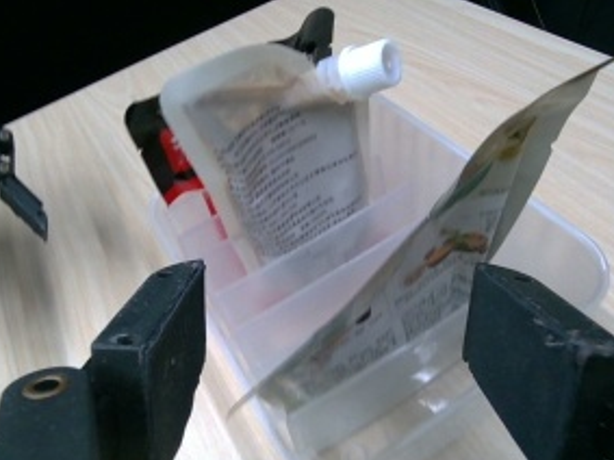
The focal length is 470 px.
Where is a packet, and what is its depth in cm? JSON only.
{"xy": [263, 111], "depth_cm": 19.8}
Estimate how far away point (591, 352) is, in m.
0.065
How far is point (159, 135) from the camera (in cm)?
22.5
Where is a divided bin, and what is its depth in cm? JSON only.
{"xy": [387, 417], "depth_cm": 24.4}
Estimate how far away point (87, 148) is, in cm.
45.7
